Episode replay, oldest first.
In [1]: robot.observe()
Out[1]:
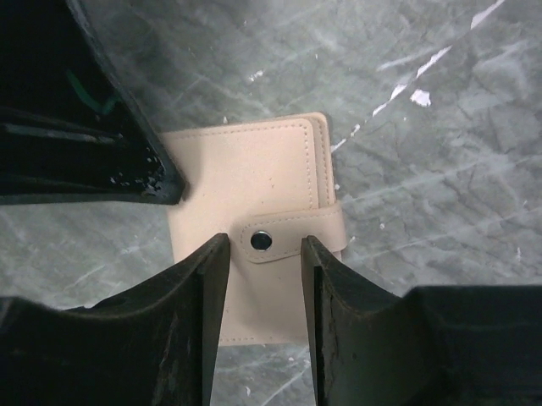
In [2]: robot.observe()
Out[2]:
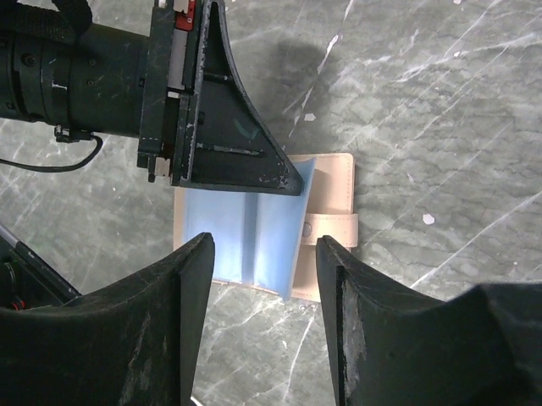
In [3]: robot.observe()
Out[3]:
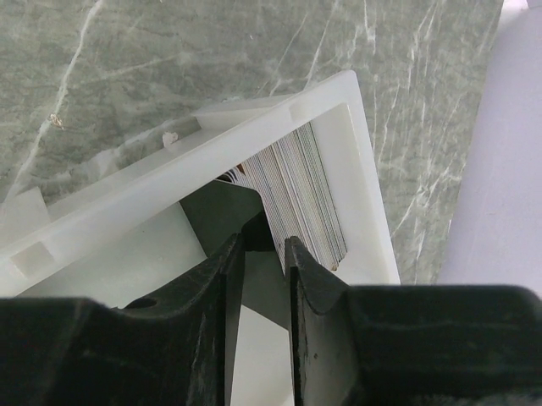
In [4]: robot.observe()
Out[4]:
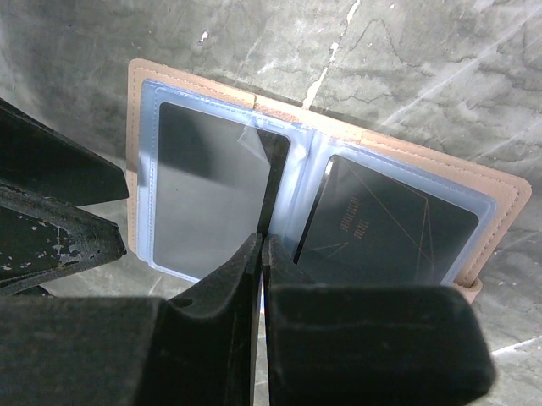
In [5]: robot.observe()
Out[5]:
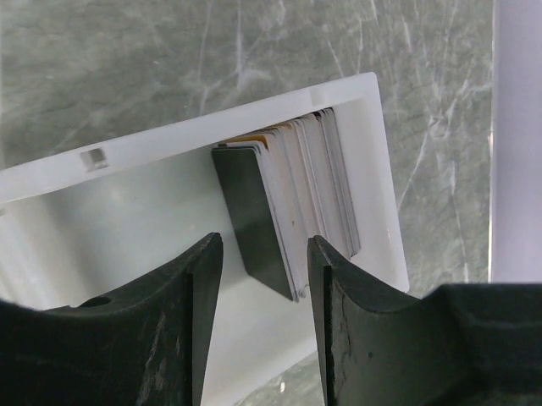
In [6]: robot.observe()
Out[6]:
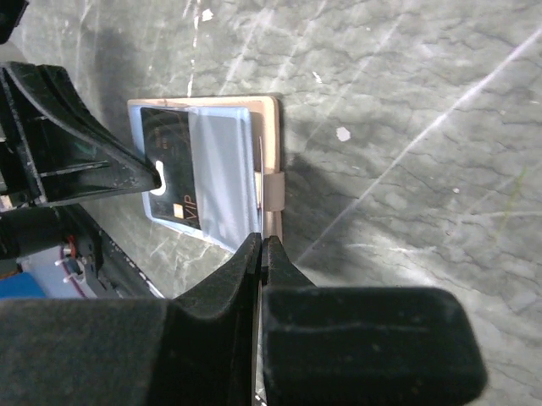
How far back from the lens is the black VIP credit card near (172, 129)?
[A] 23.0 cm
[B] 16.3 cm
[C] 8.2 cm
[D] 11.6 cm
[A]
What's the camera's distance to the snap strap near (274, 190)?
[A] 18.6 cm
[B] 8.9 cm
[A]
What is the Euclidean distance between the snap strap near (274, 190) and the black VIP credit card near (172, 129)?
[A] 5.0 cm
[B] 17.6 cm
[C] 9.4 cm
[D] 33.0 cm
[C]
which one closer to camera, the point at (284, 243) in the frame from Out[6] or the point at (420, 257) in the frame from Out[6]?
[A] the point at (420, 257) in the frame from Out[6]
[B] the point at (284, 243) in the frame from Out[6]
[A]
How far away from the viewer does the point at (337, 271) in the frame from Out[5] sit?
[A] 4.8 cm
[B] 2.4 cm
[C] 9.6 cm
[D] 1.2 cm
[C]
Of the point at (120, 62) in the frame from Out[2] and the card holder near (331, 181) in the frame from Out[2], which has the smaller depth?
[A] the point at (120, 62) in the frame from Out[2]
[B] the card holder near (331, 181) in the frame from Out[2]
[A]
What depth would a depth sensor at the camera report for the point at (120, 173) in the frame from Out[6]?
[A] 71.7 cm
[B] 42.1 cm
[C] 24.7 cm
[C]
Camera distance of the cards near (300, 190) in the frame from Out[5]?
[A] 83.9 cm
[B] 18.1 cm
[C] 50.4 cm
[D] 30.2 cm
[B]
